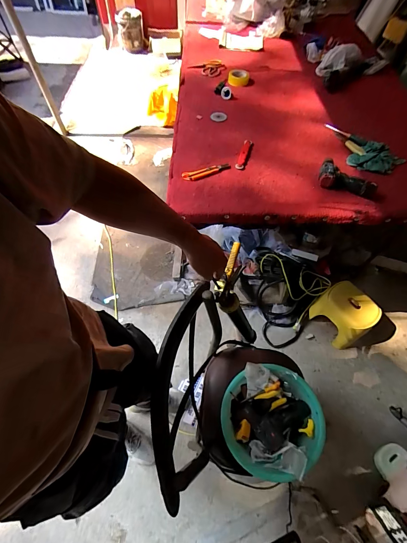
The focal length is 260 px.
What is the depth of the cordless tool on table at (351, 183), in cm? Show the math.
Edge pixels: (320, 168), (373, 197)
Physical span: about 23.4 cm
Span in the image = sqrt((373 - 320)^2 + (197 - 168)^2) = 60 px
Depth = focal length * physical span / span in the image = 260 * 23.4 / 60 = 101.4 cm
